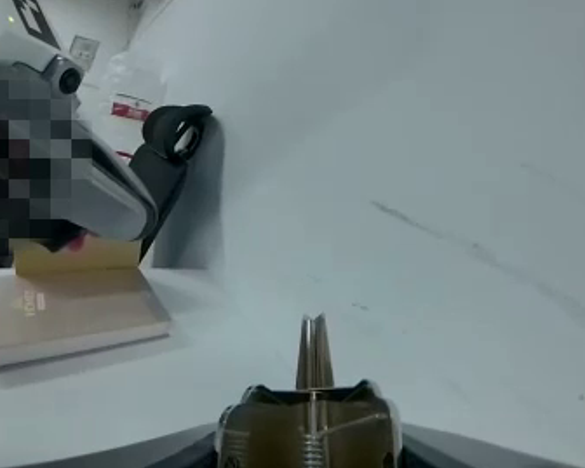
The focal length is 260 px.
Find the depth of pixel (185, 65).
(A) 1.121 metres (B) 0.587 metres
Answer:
A
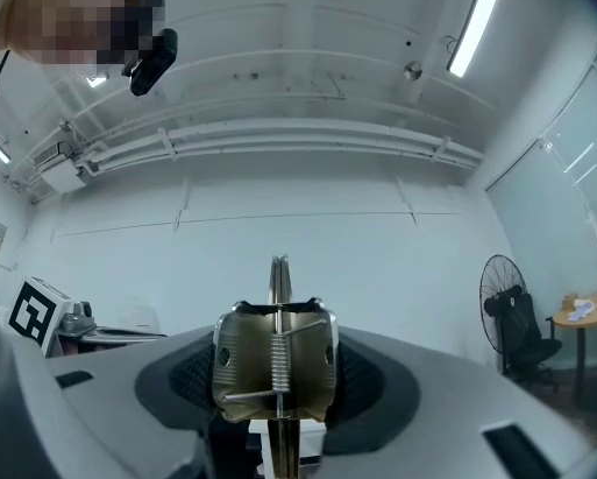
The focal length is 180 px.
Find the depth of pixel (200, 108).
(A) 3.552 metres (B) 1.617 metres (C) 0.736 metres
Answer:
B
